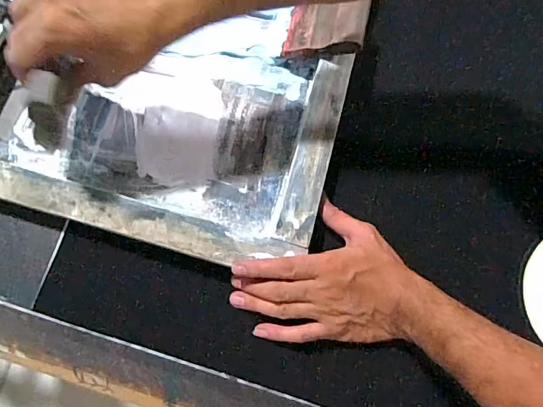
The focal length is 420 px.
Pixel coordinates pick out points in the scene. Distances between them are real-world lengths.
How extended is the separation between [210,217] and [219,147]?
0.078 m

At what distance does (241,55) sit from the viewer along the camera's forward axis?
1.568ft

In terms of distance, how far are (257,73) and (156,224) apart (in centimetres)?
20.9

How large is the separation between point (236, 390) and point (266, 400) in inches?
1.17

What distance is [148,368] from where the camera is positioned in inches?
15.68

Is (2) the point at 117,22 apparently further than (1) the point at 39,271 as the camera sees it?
No

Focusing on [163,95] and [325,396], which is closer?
[325,396]

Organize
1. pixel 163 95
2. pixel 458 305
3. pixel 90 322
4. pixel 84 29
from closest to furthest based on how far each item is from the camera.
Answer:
1. pixel 84 29
2. pixel 458 305
3. pixel 90 322
4. pixel 163 95

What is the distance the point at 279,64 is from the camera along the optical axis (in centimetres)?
47.6

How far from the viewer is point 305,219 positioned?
408 mm

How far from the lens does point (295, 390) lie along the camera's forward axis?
0.409 metres

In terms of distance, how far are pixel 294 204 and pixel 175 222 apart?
0.382ft

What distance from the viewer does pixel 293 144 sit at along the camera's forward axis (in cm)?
45.4

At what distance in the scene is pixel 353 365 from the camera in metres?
0.418

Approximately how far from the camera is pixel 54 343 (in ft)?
1.288

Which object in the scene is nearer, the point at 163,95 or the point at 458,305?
the point at 458,305

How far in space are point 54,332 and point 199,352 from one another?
142 mm

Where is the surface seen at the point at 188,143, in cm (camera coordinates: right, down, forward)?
(-9.1, -6.5, 44.6)

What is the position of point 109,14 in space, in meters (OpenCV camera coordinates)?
(-0.121, -0.141, 0.300)

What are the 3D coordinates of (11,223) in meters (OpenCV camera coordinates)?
(-0.270, 0.021, 0.414)

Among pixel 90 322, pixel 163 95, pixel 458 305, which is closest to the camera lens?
pixel 458 305

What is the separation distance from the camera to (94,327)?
401mm

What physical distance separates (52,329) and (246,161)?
0.844ft
